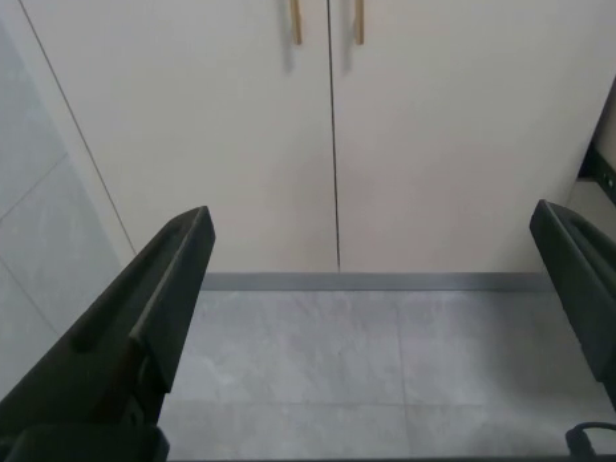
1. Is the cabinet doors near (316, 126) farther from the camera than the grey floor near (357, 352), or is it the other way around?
As for the cabinet doors near (316, 126) and the grey floor near (357, 352), the farther away is the grey floor.
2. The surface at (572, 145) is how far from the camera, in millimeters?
Relative to the camera, the surface at (572, 145) sits at a depth of 663 mm.
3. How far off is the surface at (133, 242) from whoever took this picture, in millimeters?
The camera is separated from the surface at (133, 242) by 861 mm.
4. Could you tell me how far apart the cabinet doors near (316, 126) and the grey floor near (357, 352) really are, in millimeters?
Straight-line distance, the cabinet doors near (316, 126) to the grey floor near (357, 352): 469 mm.
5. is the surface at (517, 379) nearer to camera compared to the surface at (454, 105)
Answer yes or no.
No.
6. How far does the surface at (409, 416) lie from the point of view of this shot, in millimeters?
The camera sees the surface at (409, 416) at a depth of 778 mm.
